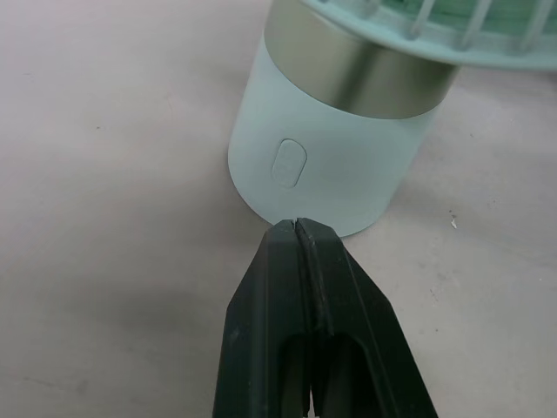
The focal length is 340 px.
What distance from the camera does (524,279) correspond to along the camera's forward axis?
146 mm

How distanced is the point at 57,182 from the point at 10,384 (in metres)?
0.072

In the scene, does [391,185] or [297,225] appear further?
[391,185]

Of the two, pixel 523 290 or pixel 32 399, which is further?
pixel 523 290

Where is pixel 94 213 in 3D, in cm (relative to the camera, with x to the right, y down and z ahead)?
(-7.1, 0.2, 13.0)

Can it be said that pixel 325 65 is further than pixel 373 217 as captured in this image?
No

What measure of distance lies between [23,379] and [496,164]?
22.4cm

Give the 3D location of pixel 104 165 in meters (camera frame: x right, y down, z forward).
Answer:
(-0.073, -0.018, 0.142)

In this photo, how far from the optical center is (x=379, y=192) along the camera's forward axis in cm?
13.1

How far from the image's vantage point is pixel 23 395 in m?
0.097

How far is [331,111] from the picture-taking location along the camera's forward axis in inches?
4.11

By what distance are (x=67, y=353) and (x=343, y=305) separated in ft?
0.302

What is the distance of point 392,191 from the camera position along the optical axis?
139 mm

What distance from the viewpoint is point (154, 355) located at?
10.4 cm

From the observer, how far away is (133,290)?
0.380ft

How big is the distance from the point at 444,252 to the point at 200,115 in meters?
0.129

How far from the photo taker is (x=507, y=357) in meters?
0.125

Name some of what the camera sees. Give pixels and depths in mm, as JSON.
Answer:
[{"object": "power button", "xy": [289, 162], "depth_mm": 120}]
